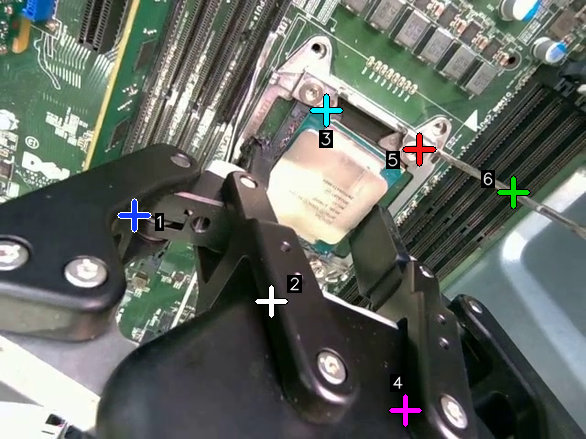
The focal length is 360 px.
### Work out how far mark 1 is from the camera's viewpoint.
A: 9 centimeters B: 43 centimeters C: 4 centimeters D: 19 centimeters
A

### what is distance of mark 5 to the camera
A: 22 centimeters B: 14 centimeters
B

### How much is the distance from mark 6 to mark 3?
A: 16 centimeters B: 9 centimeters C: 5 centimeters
B

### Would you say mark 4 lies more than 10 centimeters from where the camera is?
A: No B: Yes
A

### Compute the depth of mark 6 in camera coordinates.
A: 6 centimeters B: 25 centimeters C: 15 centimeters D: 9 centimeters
C

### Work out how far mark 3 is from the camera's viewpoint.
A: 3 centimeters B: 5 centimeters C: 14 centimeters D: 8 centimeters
C

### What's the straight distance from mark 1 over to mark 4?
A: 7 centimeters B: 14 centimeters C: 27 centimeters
A

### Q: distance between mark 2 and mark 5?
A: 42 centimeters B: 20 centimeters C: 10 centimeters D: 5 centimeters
C

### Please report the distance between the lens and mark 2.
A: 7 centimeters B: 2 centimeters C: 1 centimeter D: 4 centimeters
A

